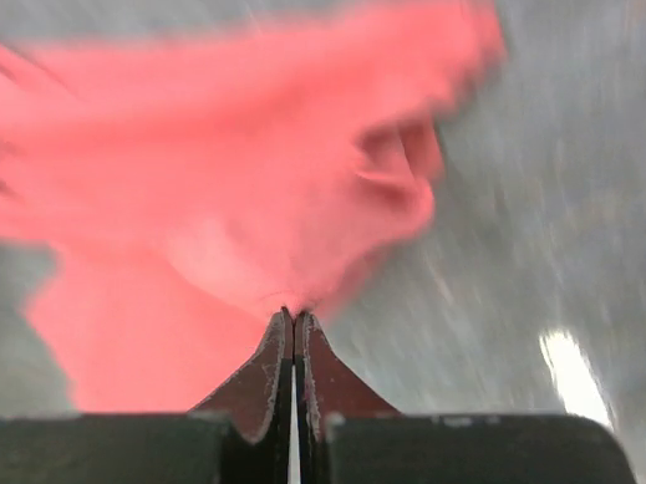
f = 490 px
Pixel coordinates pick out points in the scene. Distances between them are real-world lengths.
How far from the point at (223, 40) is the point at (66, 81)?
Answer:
15.7 cm.
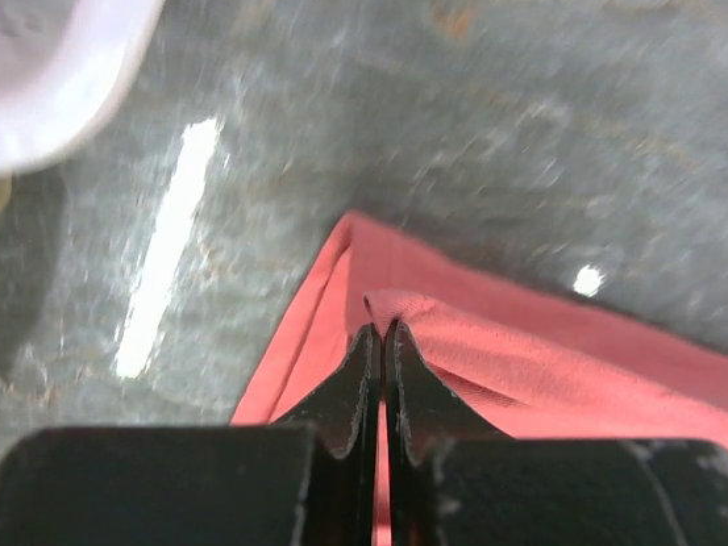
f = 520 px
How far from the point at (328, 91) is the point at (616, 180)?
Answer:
14.0 cm.
